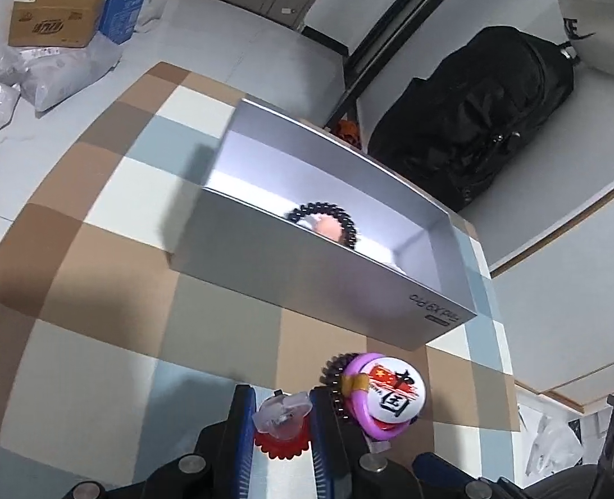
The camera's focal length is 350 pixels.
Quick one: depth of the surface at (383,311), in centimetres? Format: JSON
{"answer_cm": 20}

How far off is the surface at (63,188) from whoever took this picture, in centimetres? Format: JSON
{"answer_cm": 17}

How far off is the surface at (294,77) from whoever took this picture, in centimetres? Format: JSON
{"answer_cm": 151}

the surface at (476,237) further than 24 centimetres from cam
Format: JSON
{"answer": true}

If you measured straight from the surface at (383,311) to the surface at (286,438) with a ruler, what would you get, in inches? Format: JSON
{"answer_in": 5}

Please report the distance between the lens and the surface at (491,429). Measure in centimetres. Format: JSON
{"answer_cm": 25}

